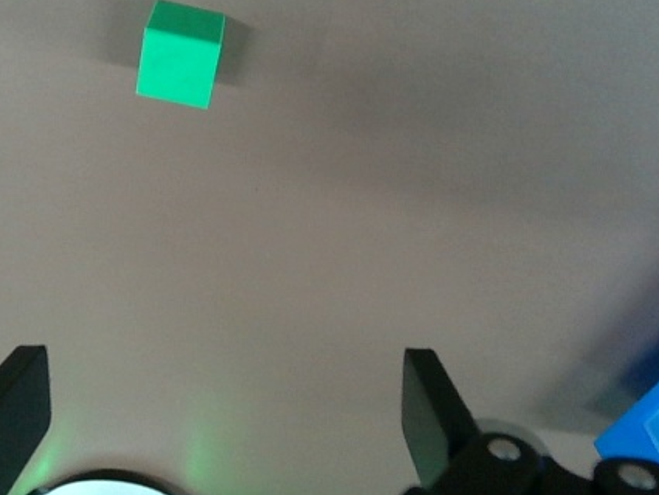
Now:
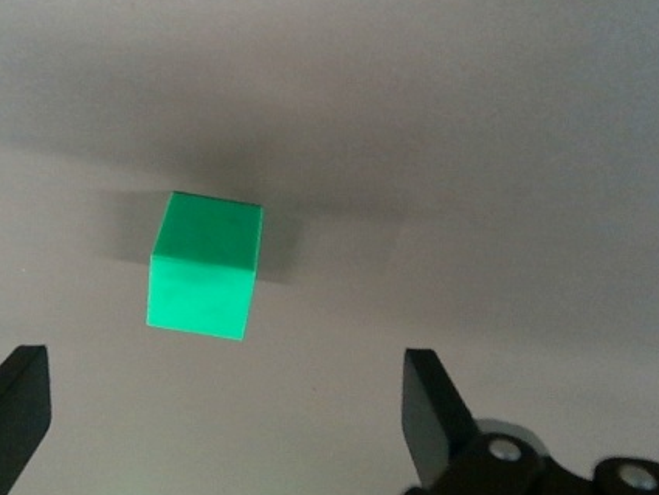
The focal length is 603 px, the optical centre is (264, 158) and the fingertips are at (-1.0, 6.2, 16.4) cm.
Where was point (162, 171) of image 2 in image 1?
out of view
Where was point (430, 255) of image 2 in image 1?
[348, 63]
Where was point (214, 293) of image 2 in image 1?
[189, 65]
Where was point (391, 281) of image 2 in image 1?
[318, 85]
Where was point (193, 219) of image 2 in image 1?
[174, 14]
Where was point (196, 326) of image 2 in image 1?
[173, 93]
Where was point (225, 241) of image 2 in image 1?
[198, 27]
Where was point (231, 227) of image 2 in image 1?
[202, 22]
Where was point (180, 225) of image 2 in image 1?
[165, 16]
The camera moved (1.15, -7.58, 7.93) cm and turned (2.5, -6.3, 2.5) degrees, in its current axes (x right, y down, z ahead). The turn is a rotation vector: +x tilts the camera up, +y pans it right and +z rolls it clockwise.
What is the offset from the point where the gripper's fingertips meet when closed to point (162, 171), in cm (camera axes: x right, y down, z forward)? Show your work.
In image 1: out of view, so can't triangulate
Estimated depth ≈ 21.7 cm
Right of the camera = (x − centre x) × depth / focal length = (162 − 264) × 21.7 / 603 = -3.7 cm
Down from the camera = (y − centre y) × depth / focal length = (171 − 158) × 21.7 / 603 = 0.5 cm
From the fingertips = (right, down, depth) − fingertips = (-3.7, 0.5, 21.7) − (-1.0, 6.2, 16.4) = (-2.7, -5.7, 5.3) cm
Between the fingers? no
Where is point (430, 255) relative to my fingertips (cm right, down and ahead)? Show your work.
In image 1: (348, 63)
Lens distortion: small
With the camera's turn undone = (348, 63) rotated by (-2.5, 6.3, -2.5) degrees = (412, 83)
Parallax in y = 83 − 255 = -172 px
Pixels from centre = 83 − 158 = -75 px
Depth = (focal length × move down − pixels from centre × move ahead) / parallax = (603 × (-7.58) − (-75) × 7.93) / (-172) = (-4570.74 − (-594.75)) / (-172) = -3975.99 / (-172) = 23.1 cm
Right of the camera = (x − centre x) × depth / focal length = (430 − 264) × 23.1 / 603 = 6.4 cm
Down from the camera = (y − centre y) × depth / focal length = (255 − 158) × 23.1 / 603 = 3.7 cm
From the fingertips = (right, down, depth) − fingertips = (6.4, 3.7, 23.1) − (-1.0, 6.2, 16.4) = (7.4, -2.5, 6.7) cm
Between the fingers? no
